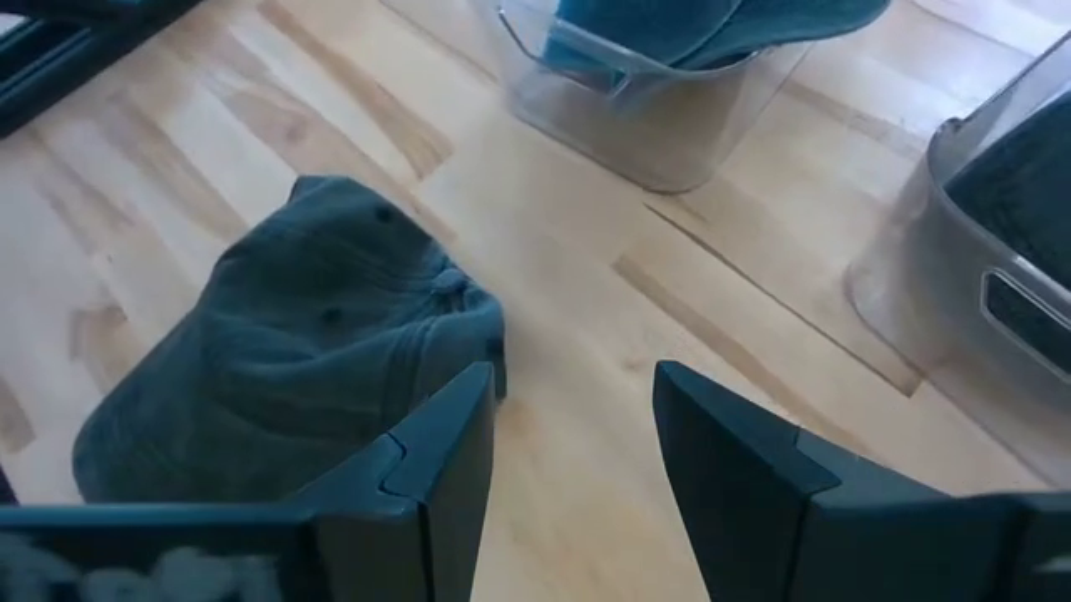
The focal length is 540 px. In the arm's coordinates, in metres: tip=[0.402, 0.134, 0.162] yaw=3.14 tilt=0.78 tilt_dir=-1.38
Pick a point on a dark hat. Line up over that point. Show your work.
Dark hat: at (340, 320)
Going straight down, the gripper lands at: (622, 474)
Offset right in the image: about -0.145 m
Offset up in the image: about 0.081 m
Image right, in the arm's axes = (cos(yaw), sin(yaw)) = (cos(3.14), sin(3.14)) = (-1.000, 0.002)
Image up, in the arm's axes = (-sin(yaw), cos(yaw)) = (-0.002, -1.000)
Move = offset right * image right + offset up * image up = -0.145 * (-1.000, 0.002) + 0.081 * (-0.002, -1.000) = (0.145, -0.081) m
New position = tip + move = (0.402, 0.134) + (0.145, -0.081) = (0.547, 0.053) m
Length of the move = sqrt(0.145^2 + (-0.081)^2) = 0.166 m
Lined up before the move (within 0.02 m)? 0.166 >= 0.02, so no
